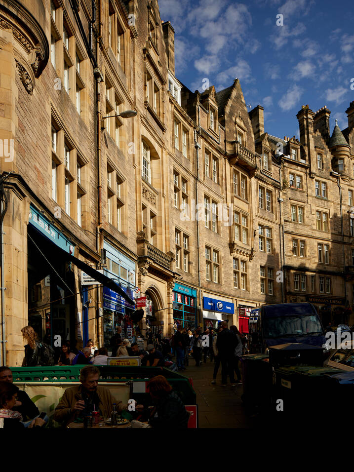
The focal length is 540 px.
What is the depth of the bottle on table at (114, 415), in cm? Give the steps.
Edge pixels: (114, 402), (113, 425)
Physical size ~ 25.5 cm
Size in the image = sqrt((114 - 113)**2 + (425 - 402)**2) = 23 px
Depth = focal length * physical size / size in the image = 540 * 25.5 / 23 = 598.7 cm
